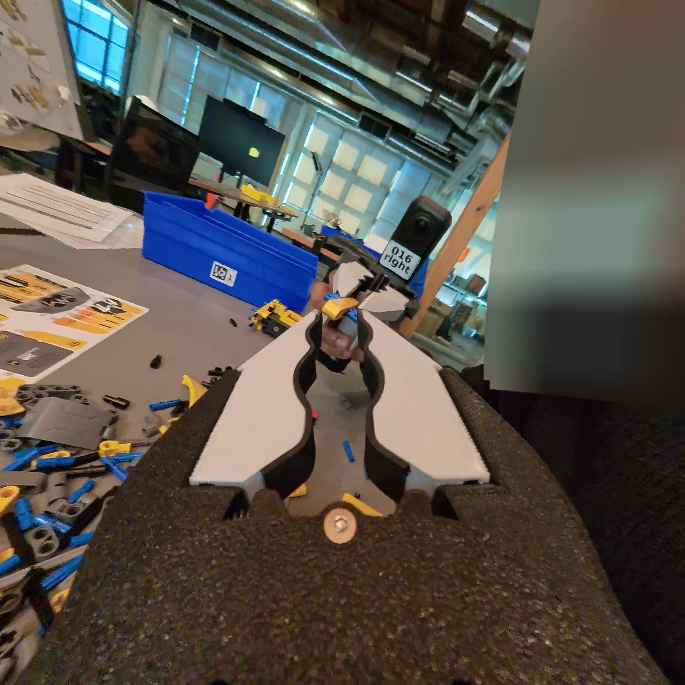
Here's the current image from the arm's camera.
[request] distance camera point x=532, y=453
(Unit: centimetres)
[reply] 6.9
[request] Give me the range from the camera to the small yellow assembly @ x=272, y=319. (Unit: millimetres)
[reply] 425
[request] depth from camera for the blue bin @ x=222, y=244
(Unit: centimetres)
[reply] 46.6
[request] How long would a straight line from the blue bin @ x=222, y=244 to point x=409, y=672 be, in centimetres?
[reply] 51.6
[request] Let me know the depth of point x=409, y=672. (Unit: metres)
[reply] 0.037
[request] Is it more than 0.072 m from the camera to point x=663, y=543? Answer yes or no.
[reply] yes
